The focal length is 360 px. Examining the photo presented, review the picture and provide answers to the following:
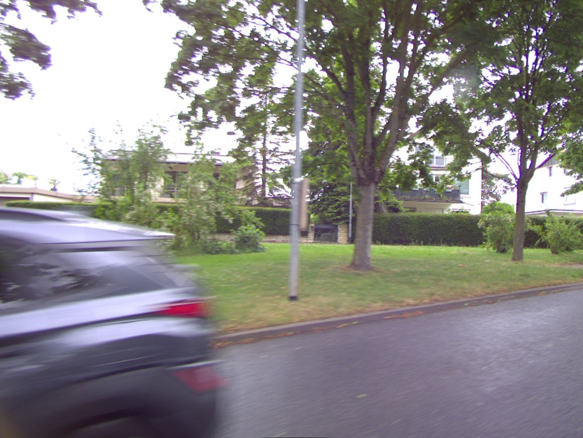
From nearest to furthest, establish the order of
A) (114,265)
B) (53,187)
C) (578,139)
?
(114,265) → (578,139) → (53,187)

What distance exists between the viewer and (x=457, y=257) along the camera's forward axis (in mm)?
12289

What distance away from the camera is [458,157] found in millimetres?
13906

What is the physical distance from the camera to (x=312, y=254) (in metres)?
11.5

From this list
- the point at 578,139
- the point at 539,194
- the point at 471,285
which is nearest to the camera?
the point at 471,285

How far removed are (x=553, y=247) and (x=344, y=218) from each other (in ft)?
34.5

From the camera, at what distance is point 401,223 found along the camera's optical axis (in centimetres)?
2192

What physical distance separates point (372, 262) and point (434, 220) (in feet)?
46.6

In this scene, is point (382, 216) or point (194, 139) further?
point (382, 216)

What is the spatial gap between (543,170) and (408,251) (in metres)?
36.5

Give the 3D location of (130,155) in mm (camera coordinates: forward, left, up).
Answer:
(13425, 5937, 2253)

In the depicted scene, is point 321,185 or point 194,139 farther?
point 321,185

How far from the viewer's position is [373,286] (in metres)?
7.19

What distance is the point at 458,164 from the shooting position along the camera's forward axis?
45.5ft

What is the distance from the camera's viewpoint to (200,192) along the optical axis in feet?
42.6

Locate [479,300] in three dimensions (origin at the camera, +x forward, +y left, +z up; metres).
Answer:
(6.79, -3.61, -1.50)

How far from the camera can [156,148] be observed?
46.2 feet

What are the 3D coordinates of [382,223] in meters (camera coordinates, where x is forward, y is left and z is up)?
(21.85, -5.56, -0.25)

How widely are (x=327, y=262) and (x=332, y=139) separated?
3.16 meters

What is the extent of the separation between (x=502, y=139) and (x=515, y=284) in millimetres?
10129

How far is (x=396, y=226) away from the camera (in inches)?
865

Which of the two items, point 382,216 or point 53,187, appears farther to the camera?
point 53,187

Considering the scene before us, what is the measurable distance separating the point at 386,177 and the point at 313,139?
6178mm
